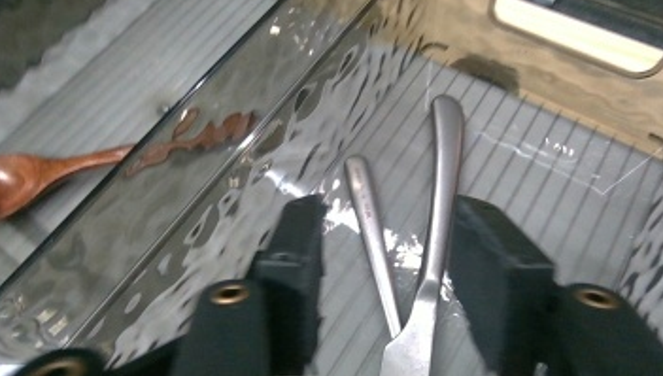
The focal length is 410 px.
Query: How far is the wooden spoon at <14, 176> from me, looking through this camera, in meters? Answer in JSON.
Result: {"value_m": 0.229}
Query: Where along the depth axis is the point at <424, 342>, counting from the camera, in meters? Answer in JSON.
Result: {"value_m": 0.179}
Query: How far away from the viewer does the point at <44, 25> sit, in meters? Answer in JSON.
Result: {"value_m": 0.253}
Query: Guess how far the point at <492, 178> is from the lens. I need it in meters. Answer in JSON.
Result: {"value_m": 0.211}
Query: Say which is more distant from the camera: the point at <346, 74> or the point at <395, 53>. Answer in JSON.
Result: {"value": "point at <395, 53>"}
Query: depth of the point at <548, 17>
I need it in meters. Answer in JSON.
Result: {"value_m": 0.198}
